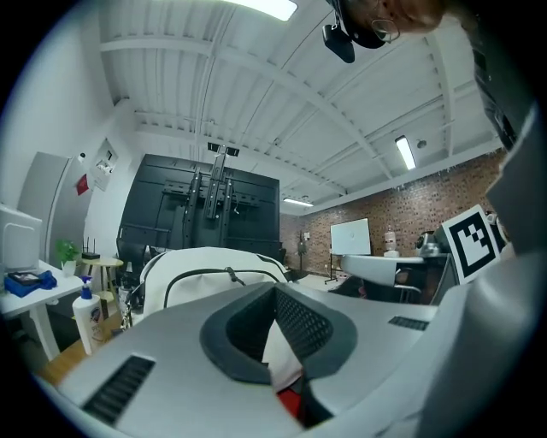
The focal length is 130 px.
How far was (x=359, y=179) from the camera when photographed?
3.841 m

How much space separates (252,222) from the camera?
1.015 metres

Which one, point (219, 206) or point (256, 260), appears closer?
point (256, 260)

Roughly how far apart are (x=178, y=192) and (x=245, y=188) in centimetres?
52.9

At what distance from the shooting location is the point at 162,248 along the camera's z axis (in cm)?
68.5

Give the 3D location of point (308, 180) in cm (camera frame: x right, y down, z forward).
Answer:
(105.6, -112.5, 373.1)

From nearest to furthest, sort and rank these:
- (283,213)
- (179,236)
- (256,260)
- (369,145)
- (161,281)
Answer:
(161,281)
(256,260)
(179,236)
(369,145)
(283,213)

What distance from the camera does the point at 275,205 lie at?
1.189m

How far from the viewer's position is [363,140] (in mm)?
2078

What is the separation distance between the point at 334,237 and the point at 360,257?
4666 mm

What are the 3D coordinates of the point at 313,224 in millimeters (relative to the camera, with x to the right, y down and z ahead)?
(1766, 323, 5642)

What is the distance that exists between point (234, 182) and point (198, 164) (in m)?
0.347

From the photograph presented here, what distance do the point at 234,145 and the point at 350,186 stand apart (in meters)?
4.289

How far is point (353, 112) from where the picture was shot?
1.656m

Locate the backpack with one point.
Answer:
[214,267]

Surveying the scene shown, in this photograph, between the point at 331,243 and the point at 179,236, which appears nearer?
the point at 179,236

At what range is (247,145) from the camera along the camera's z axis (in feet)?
8.424

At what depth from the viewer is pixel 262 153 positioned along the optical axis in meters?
2.850
